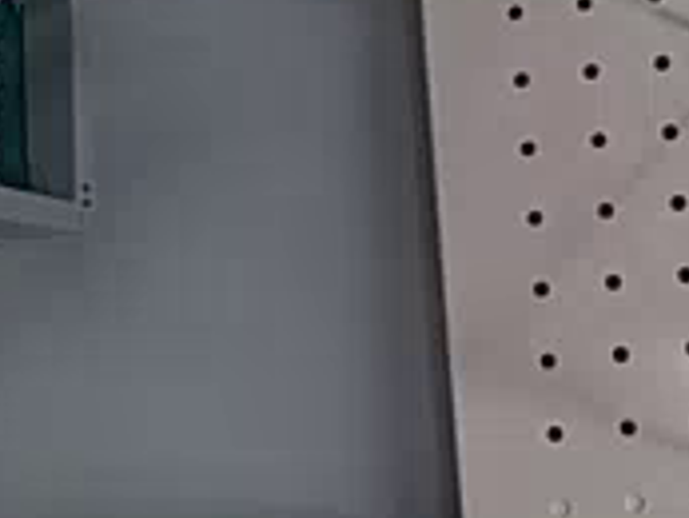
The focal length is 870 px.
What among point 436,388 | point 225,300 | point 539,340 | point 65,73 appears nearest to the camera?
point 65,73

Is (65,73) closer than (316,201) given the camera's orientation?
Yes

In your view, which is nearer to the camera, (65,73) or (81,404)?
(65,73)

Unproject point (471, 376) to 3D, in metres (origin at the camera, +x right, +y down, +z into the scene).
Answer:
(0.052, 0.048, 0.347)

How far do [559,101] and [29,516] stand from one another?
31.0cm

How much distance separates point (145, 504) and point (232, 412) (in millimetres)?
59

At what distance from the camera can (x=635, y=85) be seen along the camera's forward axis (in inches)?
13.21

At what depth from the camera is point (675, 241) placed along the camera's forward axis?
328mm

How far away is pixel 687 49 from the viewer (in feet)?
1.084

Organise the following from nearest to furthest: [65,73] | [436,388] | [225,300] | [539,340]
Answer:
[65,73] → [539,340] → [436,388] → [225,300]

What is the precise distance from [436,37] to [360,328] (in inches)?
5.22

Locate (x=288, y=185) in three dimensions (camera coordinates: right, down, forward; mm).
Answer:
(-24, -34, 406)

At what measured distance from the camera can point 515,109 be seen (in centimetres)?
34.9

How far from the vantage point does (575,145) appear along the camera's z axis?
341 millimetres

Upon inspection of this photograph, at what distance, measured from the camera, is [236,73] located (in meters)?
0.417

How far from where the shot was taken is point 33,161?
31.1 cm

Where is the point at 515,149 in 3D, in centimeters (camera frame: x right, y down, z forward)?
(7.1, -4.5, 34.8)

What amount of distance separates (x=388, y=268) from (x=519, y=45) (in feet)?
0.375

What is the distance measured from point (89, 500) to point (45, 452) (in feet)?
0.103

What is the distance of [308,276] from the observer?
0.401 m

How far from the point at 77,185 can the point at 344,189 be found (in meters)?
0.128

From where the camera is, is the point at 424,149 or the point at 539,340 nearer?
the point at 539,340

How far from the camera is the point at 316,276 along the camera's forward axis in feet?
1.312
